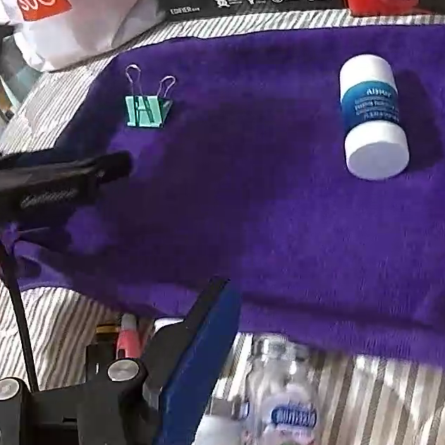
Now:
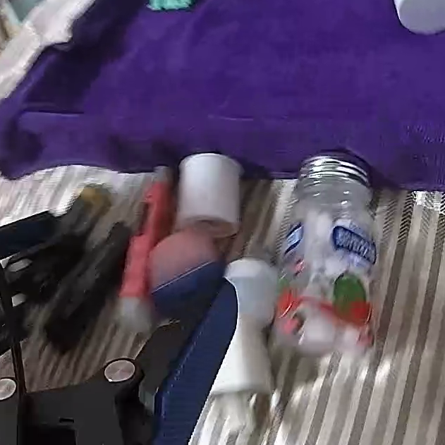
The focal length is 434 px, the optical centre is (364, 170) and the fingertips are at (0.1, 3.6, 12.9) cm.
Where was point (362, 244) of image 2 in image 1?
[300, 416]
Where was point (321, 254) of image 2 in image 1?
[263, 431]
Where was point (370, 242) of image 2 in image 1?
[310, 411]
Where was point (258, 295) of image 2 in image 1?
[222, 441]
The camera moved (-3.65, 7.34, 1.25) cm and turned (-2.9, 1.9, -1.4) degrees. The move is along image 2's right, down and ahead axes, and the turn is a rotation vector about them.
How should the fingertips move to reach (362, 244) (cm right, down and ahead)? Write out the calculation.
Same point in image 1: (300, 416)
Lens distortion: too large to triangulate
Estimated depth ≈ 16.1 cm
Right of the camera = (x - centre x) * depth / focal length = (362 - 364) * 16.1 / 434 = -0.1 cm
Down from the camera = (y - centre y) * depth / focal length = (244 - 170) * 16.1 / 434 = 2.7 cm
Offset = (right, down, depth) - fingertips = (-0.1, 2.7, 16.1) - (0.1, 3.6, 12.9) = (-0.2, -0.9, 3.2) cm
Would closing now pinch that exact spot? no
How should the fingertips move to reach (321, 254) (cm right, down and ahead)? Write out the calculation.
Same point in image 1: (263, 431)
Lens distortion: too large to triangulate
Estimated depth ≈ 15.1 cm
Right of the camera = (x - centre x) * depth / focal length = (321 - 364) * 15.1 / 434 = -1.5 cm
Down from the camera = (y - centre y) * depth / focal length = (254 - 170) * 15.1 / 434 = 2.9 cm
Offset = (right, down, depth) - fingertips = (-1.5, 2.9, 15.1) - (0.1, 3.6, 12.9) = (-1.6, -0.7, 2.2) cm
Would closing now pinch that exact spot? no
